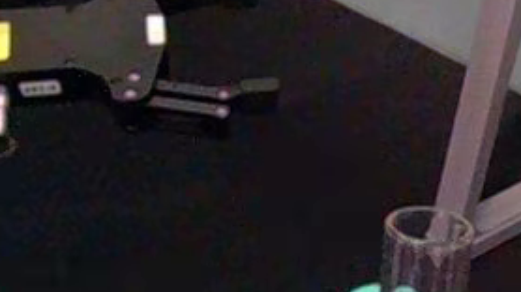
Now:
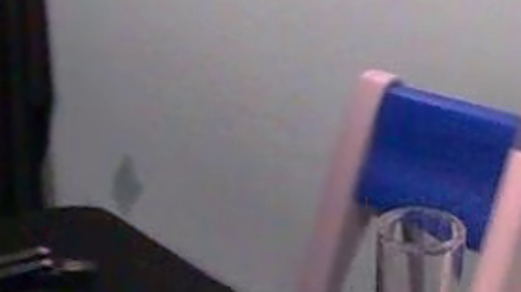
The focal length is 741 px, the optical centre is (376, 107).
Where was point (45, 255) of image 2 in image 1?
out of view
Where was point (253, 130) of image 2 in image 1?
out of view
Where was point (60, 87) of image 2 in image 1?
out of view
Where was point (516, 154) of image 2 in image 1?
out of view
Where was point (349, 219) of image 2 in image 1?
out of view
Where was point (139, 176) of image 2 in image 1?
out of view
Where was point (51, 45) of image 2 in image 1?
out of view
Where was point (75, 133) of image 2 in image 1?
out of view
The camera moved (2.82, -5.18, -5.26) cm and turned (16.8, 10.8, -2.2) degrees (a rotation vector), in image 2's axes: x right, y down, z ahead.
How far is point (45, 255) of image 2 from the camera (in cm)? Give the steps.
Same point in image 1: out of view, so can't triangulate
Estimated depth ≈ 43.5 cm
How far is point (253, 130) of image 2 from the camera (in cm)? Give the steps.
Same point in image 1: out of view, so can't triangulate
Estimated depth ≈ 68.0 cm
